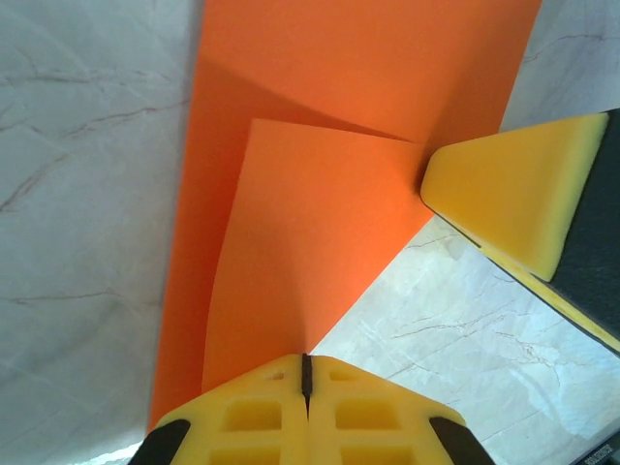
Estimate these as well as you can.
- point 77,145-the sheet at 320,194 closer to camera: point 77,145
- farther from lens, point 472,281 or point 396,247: point 472,281
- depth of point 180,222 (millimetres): 76
